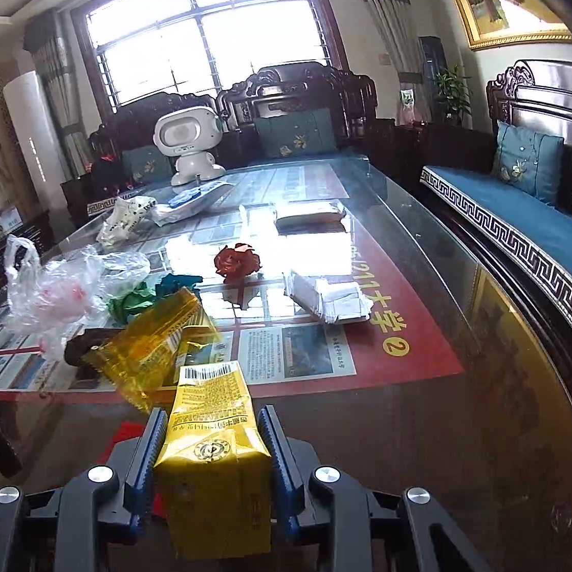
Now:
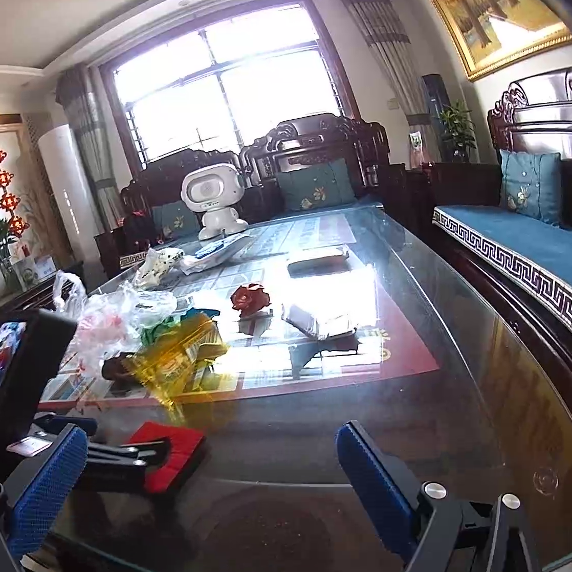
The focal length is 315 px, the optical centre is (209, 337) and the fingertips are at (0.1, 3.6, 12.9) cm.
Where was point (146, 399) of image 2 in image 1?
[117, 395]
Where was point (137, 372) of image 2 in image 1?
[106, 369]
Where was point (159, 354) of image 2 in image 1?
[132, 341]
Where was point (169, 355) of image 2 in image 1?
[145, 342]
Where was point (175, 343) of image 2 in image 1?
[153, 328]
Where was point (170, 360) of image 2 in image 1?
[147, 348]
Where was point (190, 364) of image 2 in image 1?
[170, 351]
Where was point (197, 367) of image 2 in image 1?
[179, 353]
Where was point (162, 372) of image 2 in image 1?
[137, 360]
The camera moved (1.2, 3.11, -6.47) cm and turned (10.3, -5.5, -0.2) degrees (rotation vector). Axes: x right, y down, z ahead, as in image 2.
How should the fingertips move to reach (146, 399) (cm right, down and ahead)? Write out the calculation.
In image 1: (117, 395)
Lens distortion: small
Without the rotation = (117, 395) rotated by (-10.3, 5.5, 0.2) degrees = (145, 454)
Parallax in y = 454 − 399 = 55 px
Pixels from centre = 454 − 337 = 117 px
Depth = (focal length × move down − pixels from centre × move ahead) / parallax = (315 × 3.11 − 117 × (-6.47)) / 55 = (979.65 − (-756.99)) / 55 = 1736.64 / 55 = 31.6 cm
Right of the camera ≈ -6.5 cm
Down from the camera ≈ 6.5 cm
From the fingertips = (right, down, depth) − fingertips = (-6.5, 6.5, 31.6) − (0.1, 3.6, 12.9) = (-6.6, 2.9, 18.7) cm
Between the fingers? no
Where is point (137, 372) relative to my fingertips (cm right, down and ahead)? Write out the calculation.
In image 1: (106, 369)
Lens distortion: small
Without the rotation = (106, 369) rotated by (-10.3, 5.5, 0.2) degrees = (135, 426)
Parallax in y = 426 − 372 = 54 px
Pixels from centre = 426 − 337 = 89 px
Depth = (focal length × move down − pixels from centre × move ahead) / parallax = (315 × 3.11 − 89 × (-6.47)) / 54 = (979.65 − (-575.83)) / 54 = 1555.48 / 54 = 28.8 cm
Right of the camera = (x − centre x) × depth / focal length = (137 − 209) × 28.8 / 315 = -6.6 cm
Down from the camera = (y − centre y) × depth / focal length = (372 − 337) × 28.8 / 315 = 3.2 cm
From the fingertips = (right, down, depth) − fingertips = (-6.6, 3.2, 28.8) − (0.1, 3.6, 12.9) = (-6.7, -0.4, 15.9) cm
Between the fingers? no
